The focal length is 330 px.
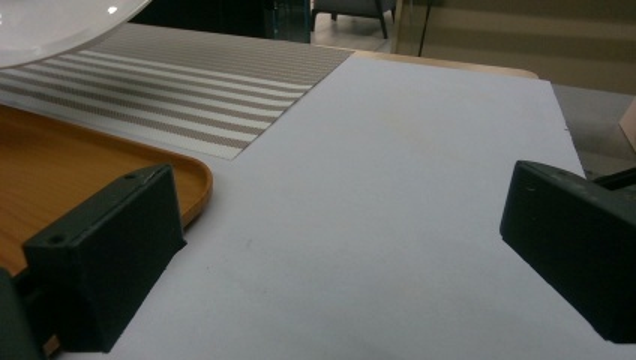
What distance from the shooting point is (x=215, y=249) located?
0.173m

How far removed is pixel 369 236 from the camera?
0.589 ft

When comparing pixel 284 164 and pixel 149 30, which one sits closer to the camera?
pixel 284 164

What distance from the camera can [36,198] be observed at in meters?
0.200

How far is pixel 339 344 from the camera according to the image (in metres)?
0.132

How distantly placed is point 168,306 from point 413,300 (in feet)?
0.362

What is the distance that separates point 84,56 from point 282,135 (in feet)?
1.179

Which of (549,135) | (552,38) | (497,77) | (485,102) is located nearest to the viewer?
(549,135)

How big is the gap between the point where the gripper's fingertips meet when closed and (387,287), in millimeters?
65

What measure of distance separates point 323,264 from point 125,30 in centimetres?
59.0

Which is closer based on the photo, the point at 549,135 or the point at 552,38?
the point at 549,135

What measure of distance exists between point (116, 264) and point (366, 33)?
3.603 metres

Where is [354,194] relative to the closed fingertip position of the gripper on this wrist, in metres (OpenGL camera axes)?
(0.015, -0.003, -0.096)

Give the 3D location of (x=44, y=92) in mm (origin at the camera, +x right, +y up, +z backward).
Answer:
(-288, 92, -341)

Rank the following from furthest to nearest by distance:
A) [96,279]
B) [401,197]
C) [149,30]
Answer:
[149,30], [401,197], [96,279]

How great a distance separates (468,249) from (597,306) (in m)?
0.110

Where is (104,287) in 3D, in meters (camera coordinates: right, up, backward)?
(-0.041, -0.021, -0.062)

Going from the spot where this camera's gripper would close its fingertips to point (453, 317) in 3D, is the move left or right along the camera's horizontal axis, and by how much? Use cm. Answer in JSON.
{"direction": "right", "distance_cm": 5.0}

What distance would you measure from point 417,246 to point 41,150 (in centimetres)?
27.5

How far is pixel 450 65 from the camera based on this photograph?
0.440m

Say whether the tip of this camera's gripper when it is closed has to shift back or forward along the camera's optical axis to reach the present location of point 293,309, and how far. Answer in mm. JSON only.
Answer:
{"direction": "forward", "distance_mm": 32}

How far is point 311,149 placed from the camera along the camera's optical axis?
0.252 metres

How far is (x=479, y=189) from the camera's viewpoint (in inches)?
8.31

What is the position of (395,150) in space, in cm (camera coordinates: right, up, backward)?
(5.9, 2.2, -25.0)

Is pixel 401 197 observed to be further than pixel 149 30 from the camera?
No

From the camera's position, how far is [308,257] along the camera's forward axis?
16.9 cm

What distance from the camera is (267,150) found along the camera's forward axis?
0.250m
